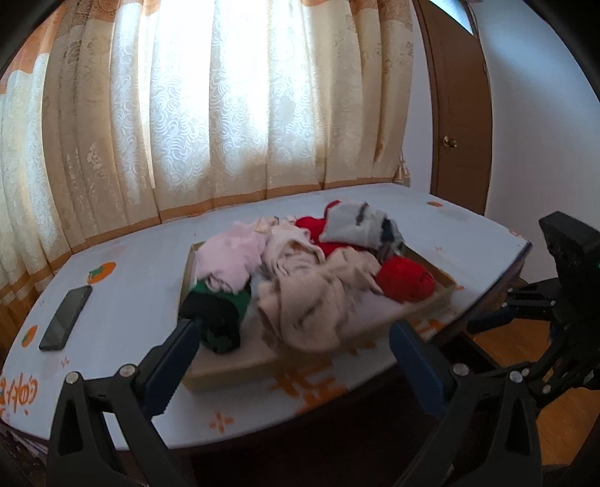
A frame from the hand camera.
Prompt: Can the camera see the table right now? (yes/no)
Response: yes

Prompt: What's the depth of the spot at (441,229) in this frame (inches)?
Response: The depth is 16.1in.

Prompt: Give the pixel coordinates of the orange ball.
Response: I don't see an orange ball.

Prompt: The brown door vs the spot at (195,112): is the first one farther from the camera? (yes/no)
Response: yes

